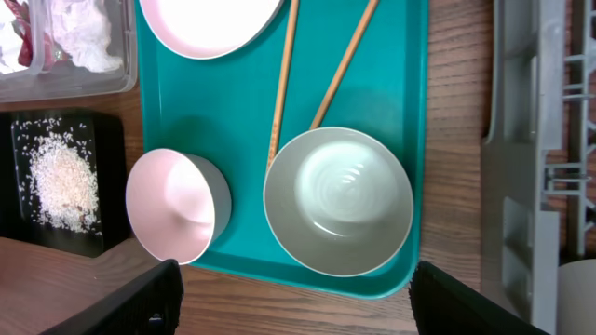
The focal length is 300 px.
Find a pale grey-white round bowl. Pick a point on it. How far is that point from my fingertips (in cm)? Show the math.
Where the fingertips would meet: at (294, 277), depth ≈ 9.5 cm
Pale grey-white round bowl: at (340, 246), depth ≈ 27.2 cm
Forward = object depth - fingertip depth = 27.2 - 9.5 = 17.7 cm
Right of the fingertips ≈ 4.1 cm
Down from the fingertips ≈ 3.7 cm
Distance = √(forward² + right² + down²) = √(17.7² + 4.1² + 3.7²) = 18.5 cm
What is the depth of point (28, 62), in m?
0.403
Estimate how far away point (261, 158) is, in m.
0.309
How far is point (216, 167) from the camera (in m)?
0.332
